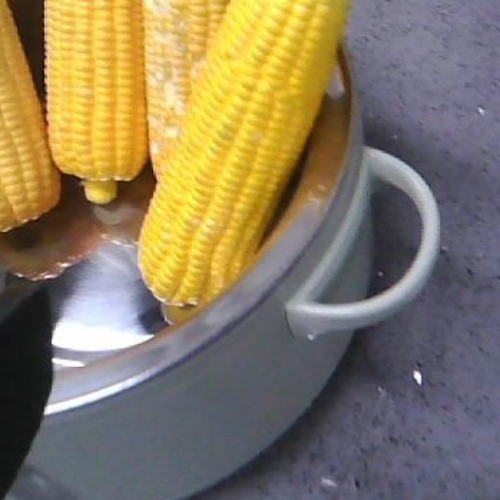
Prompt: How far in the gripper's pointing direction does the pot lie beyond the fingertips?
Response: 8.2 centimetres.

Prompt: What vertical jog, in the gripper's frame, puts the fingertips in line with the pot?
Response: Down: 8.4 centimetres.

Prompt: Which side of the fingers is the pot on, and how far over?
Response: Left: 5.0 centimetres.

